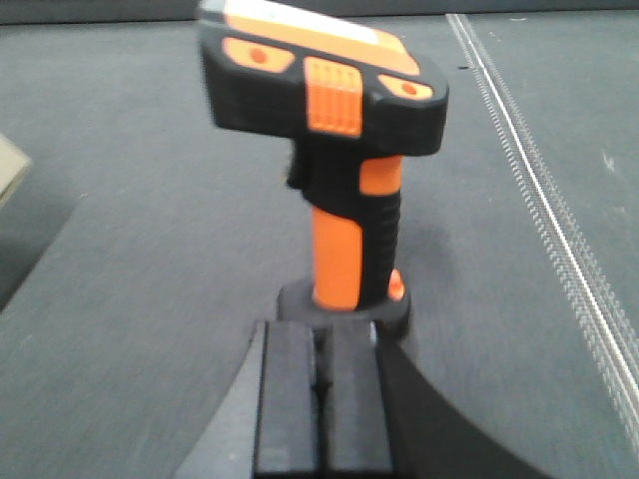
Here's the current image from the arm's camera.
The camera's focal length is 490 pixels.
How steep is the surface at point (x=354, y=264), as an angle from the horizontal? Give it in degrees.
89
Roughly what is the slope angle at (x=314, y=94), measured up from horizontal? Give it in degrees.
83
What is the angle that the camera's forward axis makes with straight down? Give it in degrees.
49
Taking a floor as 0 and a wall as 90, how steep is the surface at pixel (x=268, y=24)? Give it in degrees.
22
